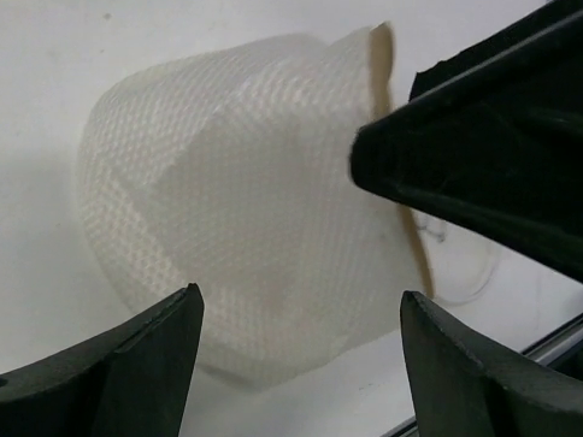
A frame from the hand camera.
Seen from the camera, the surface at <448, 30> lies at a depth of 46.9 centimeters.
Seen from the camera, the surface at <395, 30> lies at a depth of 41.9 centimeters.
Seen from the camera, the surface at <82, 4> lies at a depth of 26.6 centimeters.
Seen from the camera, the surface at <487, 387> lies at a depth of 7.3 centimeters.
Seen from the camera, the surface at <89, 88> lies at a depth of 25.5 centimeters.
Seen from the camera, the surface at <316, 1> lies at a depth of 37.2 centimeters.
